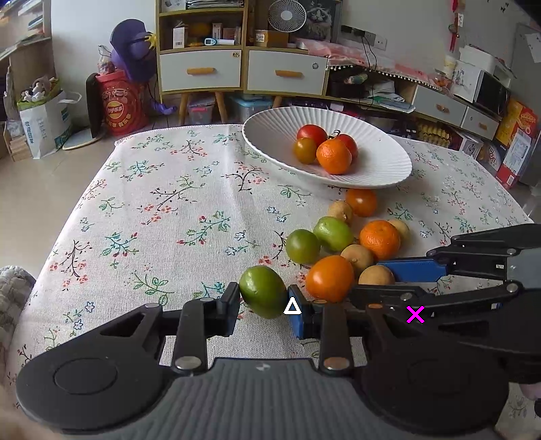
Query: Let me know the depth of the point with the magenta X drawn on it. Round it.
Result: 10 centimetres
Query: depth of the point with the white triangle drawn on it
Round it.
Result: 13 centimetres
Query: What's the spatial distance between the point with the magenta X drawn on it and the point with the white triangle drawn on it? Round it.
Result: 7 centimetres
